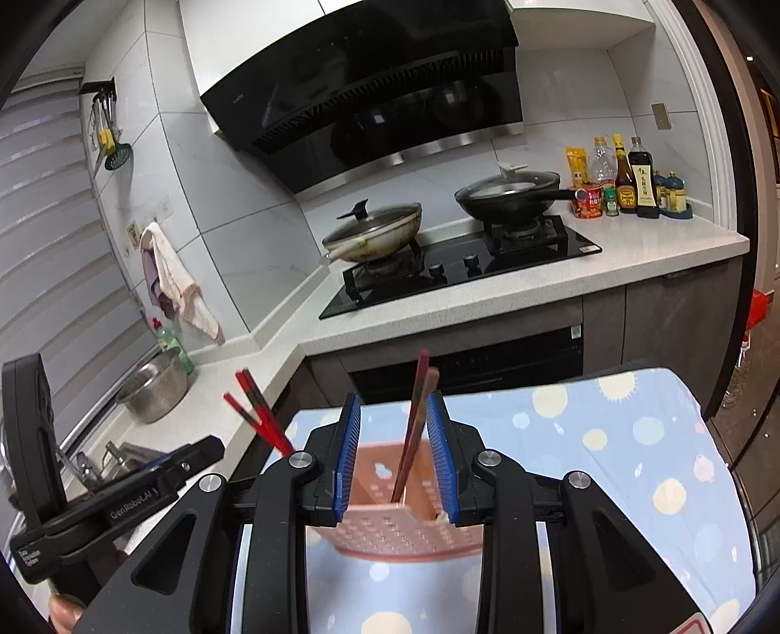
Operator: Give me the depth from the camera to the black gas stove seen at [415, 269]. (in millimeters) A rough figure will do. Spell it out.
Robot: Eight hundred fifty-nine millimetres.
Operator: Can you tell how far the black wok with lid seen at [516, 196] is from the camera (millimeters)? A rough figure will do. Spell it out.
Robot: Six hundred forty-five millimetres.
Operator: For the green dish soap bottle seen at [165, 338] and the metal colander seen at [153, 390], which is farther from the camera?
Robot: The green dish soap bottle.
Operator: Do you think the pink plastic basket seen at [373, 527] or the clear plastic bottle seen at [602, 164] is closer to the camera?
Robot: The pink plastic basket.
